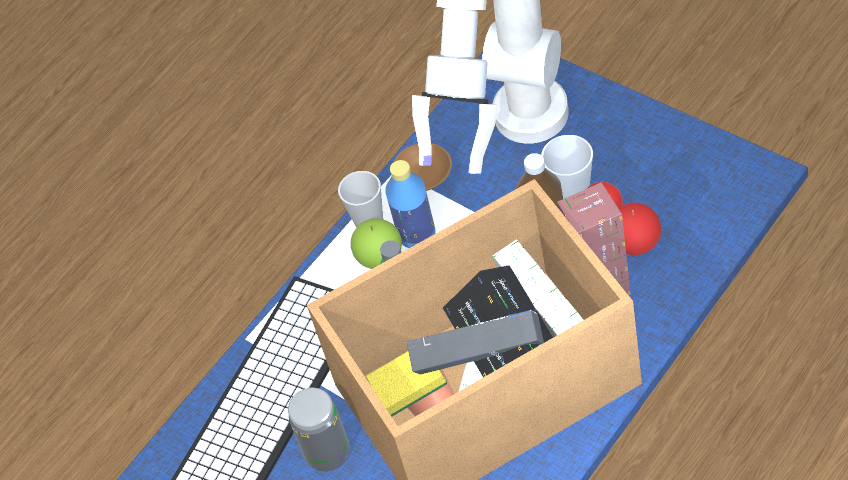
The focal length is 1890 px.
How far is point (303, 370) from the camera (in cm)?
285.6
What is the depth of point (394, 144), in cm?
414.0
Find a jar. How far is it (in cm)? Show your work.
Position in the image: (318, 429)
Opposite edges: (296, 438), (340, 420)
Apparent span = √((340 - 296)² + (438 - 420)²) = 48 px
Real span ≈ 6.8 cm
Depth = focal length × real span / apparent span = 1890 × 6.8 / 48 = 267.8 cm
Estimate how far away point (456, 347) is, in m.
2.647
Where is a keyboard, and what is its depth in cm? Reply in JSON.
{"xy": [261, 395], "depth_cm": 284.1}
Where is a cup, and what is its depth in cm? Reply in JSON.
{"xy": [569, 162], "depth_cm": 299.4}
